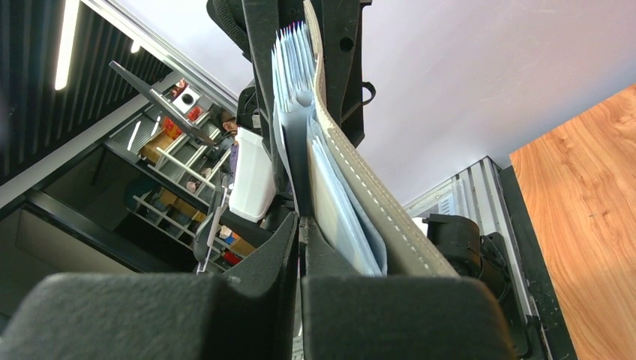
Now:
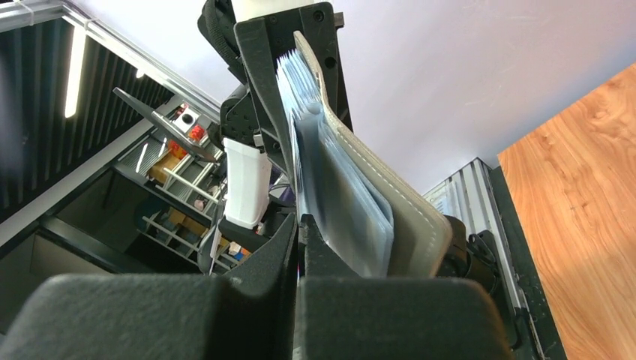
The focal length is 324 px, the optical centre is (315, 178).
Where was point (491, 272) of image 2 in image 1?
[502, 277]
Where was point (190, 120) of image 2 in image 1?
[190, 100]
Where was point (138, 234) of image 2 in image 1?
[128, 213]
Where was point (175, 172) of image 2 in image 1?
[167, 152]
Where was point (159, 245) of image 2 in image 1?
[149, 225]
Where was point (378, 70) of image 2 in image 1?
[393, 58]
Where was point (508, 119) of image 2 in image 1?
[524, 118]
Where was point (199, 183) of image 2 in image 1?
[192, 164]
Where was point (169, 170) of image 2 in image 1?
[161, 150]
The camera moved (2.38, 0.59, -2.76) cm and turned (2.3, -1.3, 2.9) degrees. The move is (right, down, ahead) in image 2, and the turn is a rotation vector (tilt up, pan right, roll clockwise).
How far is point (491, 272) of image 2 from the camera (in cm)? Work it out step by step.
In image 1: (502, 277)
Lens distortion: small
Without the rotation = (502, 277) rotated by (-2.3, 1.3, -2.9) degrees = (520, 283)
Parallax in x = 520 - 491 = 29 px
Pixels from centre = 520 - 315 = 205 px
Depth = (focal length * move right - pixels from centre * move ahead) / parallax = (324 * 2.38 - 205 * (-2.76)) / 29 = (771.12 - (-565.8)) / 29 = 1336.92 / 29 = 46.1 cm
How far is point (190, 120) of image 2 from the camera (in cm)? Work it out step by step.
In image 1: (190, 100)
Lens distortion: small
Without the rotation = (190, 100) rotated by (-2.3, 1.3, -2.9) degrees = (196, 120)
Parallax in x = 196 - 190 = 6 px, too small to triangulate
Depth ≈ 76.5 cm
